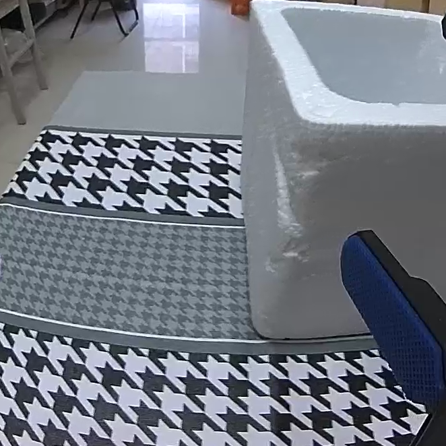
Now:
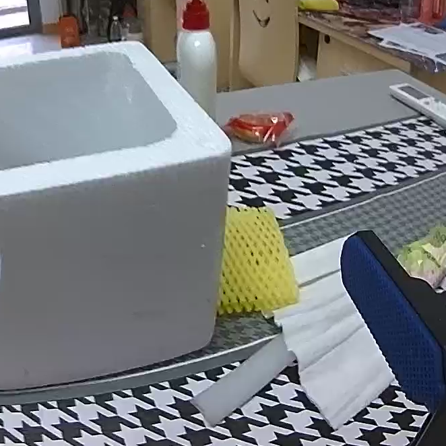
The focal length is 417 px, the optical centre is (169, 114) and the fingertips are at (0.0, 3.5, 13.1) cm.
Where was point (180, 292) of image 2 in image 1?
out of view
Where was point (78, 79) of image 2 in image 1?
[392, 39]
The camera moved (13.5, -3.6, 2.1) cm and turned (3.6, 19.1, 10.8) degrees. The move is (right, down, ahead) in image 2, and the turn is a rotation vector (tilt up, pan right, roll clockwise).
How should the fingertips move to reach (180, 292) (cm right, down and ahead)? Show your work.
Match in image 1: out of view, so can't triangulate
Depth by eye ≈ 21.2 cm
Right of the camera ≈ 0.6 cm
Down from the camera ≈ 9.7 cm
From the fingertips = (right, down, depth) - fingertips = (0.6, 9.7, 21.2) - (0.0, 3.5, 13.1) = (0.6, 6.2, 8.1) cm
Would closing now pinch that exact spot? no
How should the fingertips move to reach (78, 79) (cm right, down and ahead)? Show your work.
Match in image 1: (392, 39)
Lens distortion: too large to triangulate
Depth by eye ≈ 31.2 cm
Right of the camera ≈ -7.0 cm
Down from the camera ≈ -2.7 cm
From the fingertips = (right, down, depth) - fingertips = (-7.0, -2.7, 31.2) - (0.0, 3.5, 13.1) = (-7.0, -6.2, 18.1) cm
Would closing now pinch that exact spot? no
